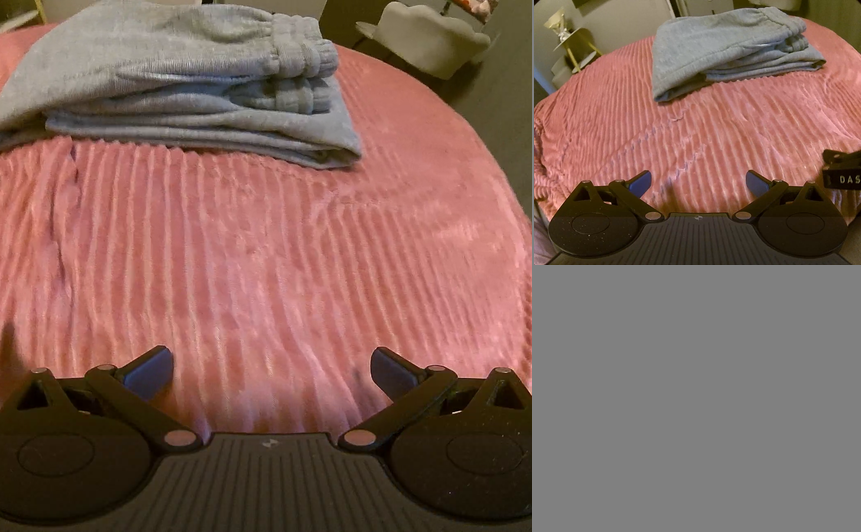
> Need the closer of the spot at x=631, y=208 and the pink ribbed bedspread at x=698, y=133 to the camera.
The spot at x=631, y=208 is closer.
> Tell me the distance between the spot at x=783, y=100 and the grey-blue pants at x=724, y=51. (Unit: cm)
Looks like 11.6 cm.
> distance camera the spot at x=622, y=126
(Unit: cm)
24.9 cm or so.
> depth of the grey-blue pants at x=724, y=51
(Unit: cm)
The camera is 19.7 cm from the grey-blue pants at x=724, y=51.
> camera to the spot at x=687, y=69 distance pls
(Unit: cm)
20.7 cm from the camera.
> Say the depth of the spot at x=783, y=100. (Unit: cm)
Its depth is about 20.4 cm.
> Taking the spot at x=766, y=236 as the closer one, how much farther is the spot at x=695, y=172? (Unit: cm)
I'd say 13.9 cm.
